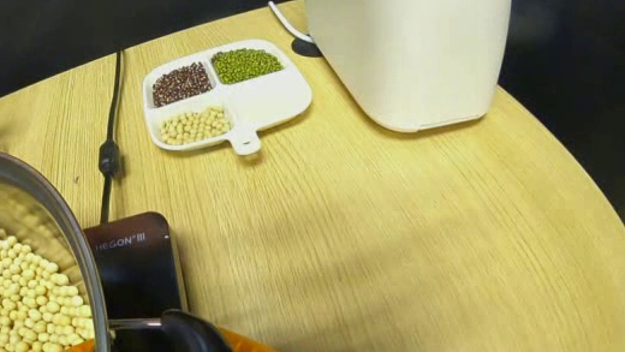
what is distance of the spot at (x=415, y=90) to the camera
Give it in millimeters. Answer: Around 269 millimeters
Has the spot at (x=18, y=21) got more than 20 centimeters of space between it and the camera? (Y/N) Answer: Y
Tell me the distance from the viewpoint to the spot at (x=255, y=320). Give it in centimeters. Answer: Around 21.3 centimeters
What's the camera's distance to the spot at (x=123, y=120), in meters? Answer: Around 0.354 meters
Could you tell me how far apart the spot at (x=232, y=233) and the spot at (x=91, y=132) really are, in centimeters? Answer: Around 21.5 centimeters
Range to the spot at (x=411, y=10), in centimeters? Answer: Around 21.8 centimeters
